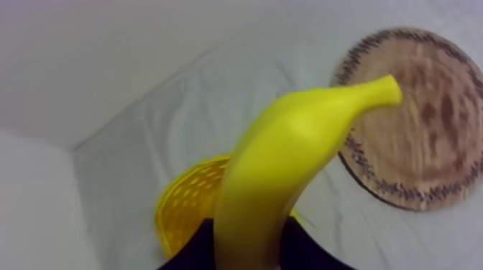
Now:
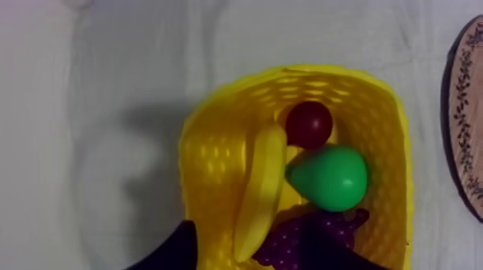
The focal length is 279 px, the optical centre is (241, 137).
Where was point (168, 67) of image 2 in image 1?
[157, 173]
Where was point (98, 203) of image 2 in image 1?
out of view
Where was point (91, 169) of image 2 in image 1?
[124, 255]
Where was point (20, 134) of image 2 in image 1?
[68, 238]
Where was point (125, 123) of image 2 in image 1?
[140, 218]
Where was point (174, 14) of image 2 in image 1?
[151, 136]
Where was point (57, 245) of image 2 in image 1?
out of view
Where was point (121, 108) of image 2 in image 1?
[135, 208]
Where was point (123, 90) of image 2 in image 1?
[132, 196]
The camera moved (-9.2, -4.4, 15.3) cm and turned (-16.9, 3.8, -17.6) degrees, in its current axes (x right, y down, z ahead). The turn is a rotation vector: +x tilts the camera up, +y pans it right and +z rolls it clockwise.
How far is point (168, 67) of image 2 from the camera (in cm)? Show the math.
Same point in image 1: (157, 173)
Lens distortion: small
Corrected for the turn = (157, 173) rotated by (16.9, -3.8, 17.6) degrees = (140, 60)
Shift in x = 140 - 168 = -28 px
Pixels from centre = 140 - 241 = -101 px
Depth = (focal length * move right - pixels from centre * move ahead) / shift = (279 * (-9.2) - (-101) * 15.3) / (-28) = (-2566.8 - (-1545.3)) / (-28) = -1021.5 / (-28) = 36.5 cm
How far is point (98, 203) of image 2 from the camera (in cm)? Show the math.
Same point in image 1: out of view, so can't triangulate
Estimated depth ≈ 38.3 cm
